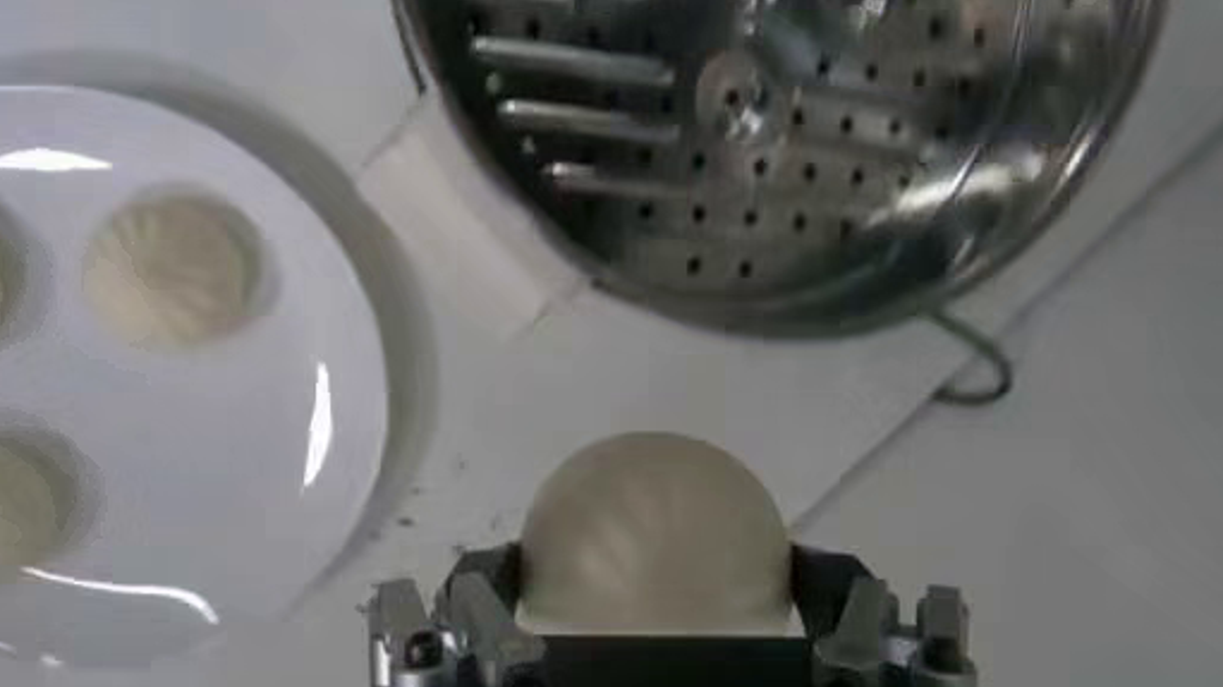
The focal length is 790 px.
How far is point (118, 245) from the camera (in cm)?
40.4
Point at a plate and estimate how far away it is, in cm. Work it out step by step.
Location: (218, 441)
Opposite edges: (116, 96), (116, 666)
Apparent size = 666 - 96 = 570 px
True size: about 32.4 cm
Distance = focal length * true size / apparent size = 790 * 32.4 / 570 = 44.9 cm
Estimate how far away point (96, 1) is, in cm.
40.5
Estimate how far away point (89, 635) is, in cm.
45.8
